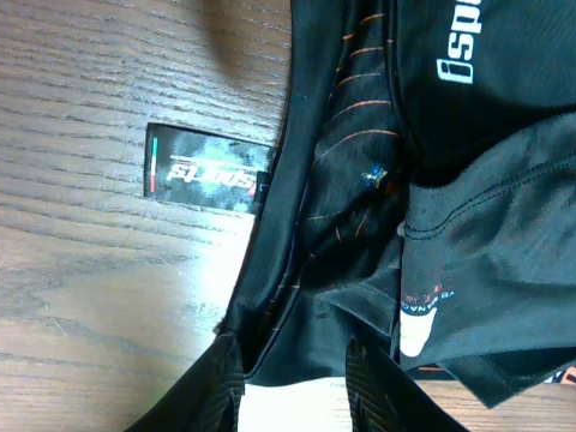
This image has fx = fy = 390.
- Please report the distance between the lens and the point at x=469, y=40. Report lengths in centimeters.
- 12.5 cm
- Please report the distance between the lens and the black label at x=209, y=169. Report lengths in centimeters.
- 14.9 cm
- ok so the point at x=97, y=360 and the point at x=493, y=41, which one is further away from the camera in this shot
- the point at x=97, y=360
- What's the range from the camera to the point at x=298, y=52 (centimeters)?
- 12.8 cm
- Compute the depth of the point at x=31, y=149 in camera coordinates. Report lengths in centimeters.
- 14.0 cm
- The point at x=166, y=137 closer than 30 cm to the lens?
- yes
- How far from the camera would you say the point at x=425, y=323 is (centimeters)?
- 14.8 cm
- What is the distance between the black label at x=209, y=169 and the point at x=31, y=149, measured point to point (centimeters)?
- 6.3 cm
